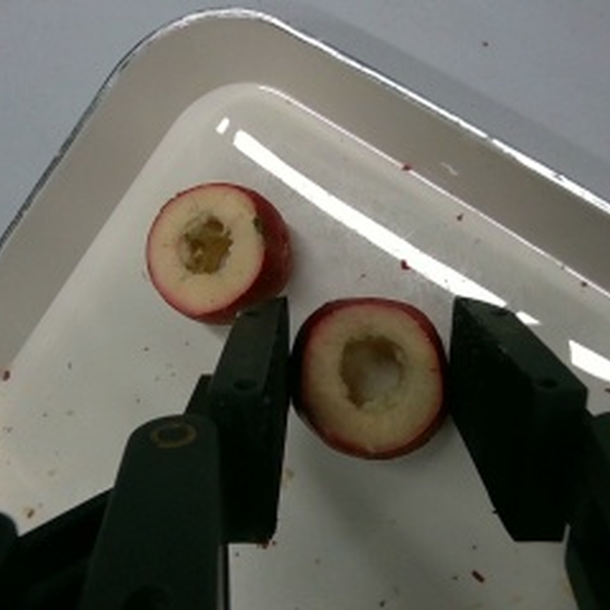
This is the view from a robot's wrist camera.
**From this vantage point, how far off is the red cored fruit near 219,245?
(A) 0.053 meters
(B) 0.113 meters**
(B) 0.113 meters

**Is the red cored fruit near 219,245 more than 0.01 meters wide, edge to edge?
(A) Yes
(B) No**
(A) Yes

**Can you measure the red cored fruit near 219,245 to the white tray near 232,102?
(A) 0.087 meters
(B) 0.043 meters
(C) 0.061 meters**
(B) 0.043 meters

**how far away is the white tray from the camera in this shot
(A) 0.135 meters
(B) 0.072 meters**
(A) 0.135 meters

